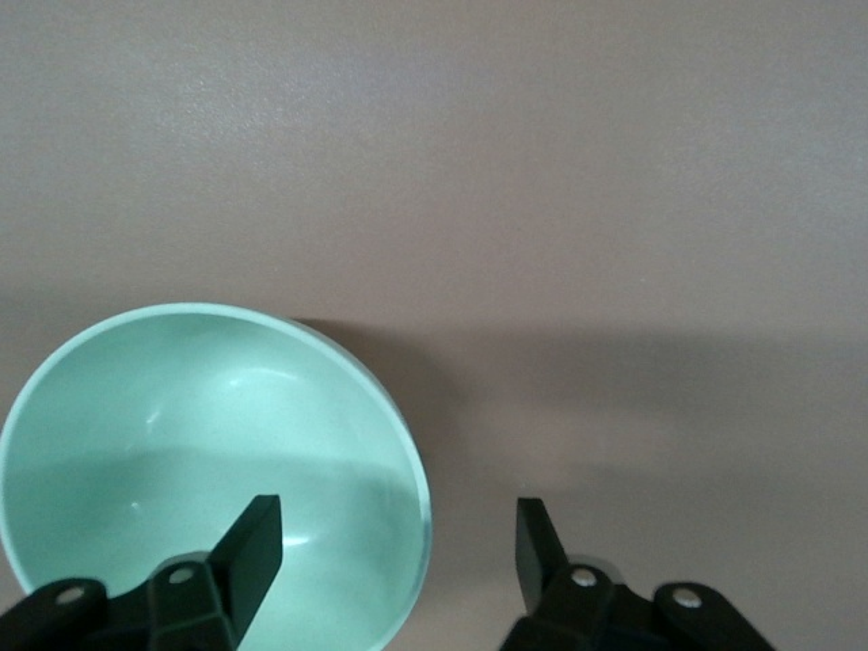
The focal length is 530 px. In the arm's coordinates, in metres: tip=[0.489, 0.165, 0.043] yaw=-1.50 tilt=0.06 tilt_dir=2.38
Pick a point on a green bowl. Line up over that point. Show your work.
Green bowl: at (170, 414)
Where the gripper would land: (406, 497)
Offset right in the picture ≈ -0.094 m
Offset up in the picture ≈ 0.021 m
Picture right, in the arm's axes = (cos(yaw), sin(yaw)) = (cos(-1.50), sin(-1.50)) = (0.071, -0.997)
Picture up, in the arm's axes = (-sin(yaw), cos(yaw)) = (0.997, 0.071)
Move = offset right · picture right + offset up · picture up = -0.094 · (0.071, -0.997) + 0.021 · (0.997, 0.071) = (0.014, 0.095) m
New position = tip + move = (0.489, 0.165) + (0.014, 0.095) = (0.503, 0.260) m
Length of the move = √(0.014² + 0.095²) = 0.096 m
Lined up before moving (within 0.02 m)? 0.096 ≥ 0.02, so no
